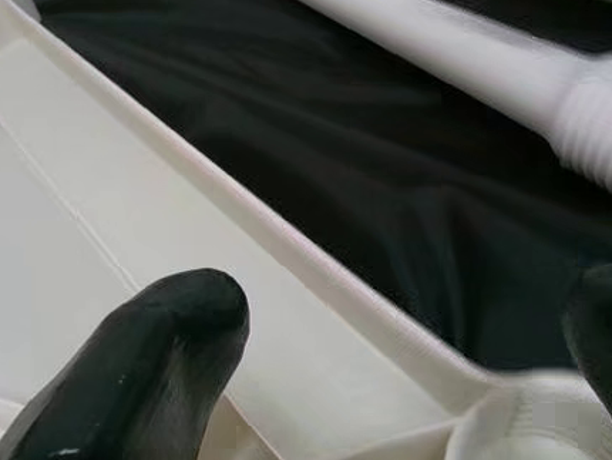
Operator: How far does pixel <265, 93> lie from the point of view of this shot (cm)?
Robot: 36.8 cm
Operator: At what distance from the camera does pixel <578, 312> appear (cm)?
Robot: 9.0 cm
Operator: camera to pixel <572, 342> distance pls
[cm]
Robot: 9.5 cm
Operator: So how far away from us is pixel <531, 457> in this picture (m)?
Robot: 0.142 m
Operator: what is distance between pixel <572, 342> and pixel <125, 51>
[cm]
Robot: 43.8 cm
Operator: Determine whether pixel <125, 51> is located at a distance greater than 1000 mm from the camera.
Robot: No
